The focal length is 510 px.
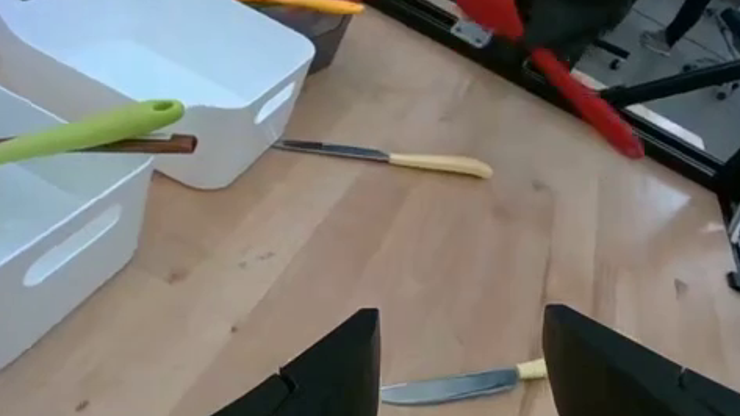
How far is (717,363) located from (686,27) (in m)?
4.44

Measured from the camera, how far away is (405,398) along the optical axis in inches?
11.85

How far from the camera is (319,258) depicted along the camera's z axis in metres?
0.36

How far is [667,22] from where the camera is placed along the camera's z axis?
3953 mm

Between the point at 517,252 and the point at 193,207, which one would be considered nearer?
the point at 193,207

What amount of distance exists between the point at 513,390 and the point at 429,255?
0.12m

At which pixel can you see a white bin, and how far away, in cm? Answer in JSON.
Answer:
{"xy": [141, 43], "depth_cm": 47.2}

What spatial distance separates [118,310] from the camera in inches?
11.50

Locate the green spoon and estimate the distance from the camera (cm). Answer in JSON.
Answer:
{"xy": [41, 146], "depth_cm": 27.0}

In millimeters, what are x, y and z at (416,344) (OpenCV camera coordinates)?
(32, 92, 334)

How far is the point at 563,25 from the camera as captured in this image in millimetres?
367

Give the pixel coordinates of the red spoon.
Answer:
(590, 105)

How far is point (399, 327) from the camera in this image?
341 millimetres

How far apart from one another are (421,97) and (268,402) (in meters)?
0.54

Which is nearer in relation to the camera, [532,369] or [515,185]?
[532,369]

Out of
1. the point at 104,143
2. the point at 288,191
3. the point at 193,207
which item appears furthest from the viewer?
the point at 288,191

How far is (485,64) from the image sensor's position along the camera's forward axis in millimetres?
704

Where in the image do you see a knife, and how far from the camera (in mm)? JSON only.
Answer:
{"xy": [452, 387], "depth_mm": 315}

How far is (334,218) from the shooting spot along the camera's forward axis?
39.9cm

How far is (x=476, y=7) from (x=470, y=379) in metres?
0.27

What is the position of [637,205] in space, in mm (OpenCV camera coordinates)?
(313, -3, 569)
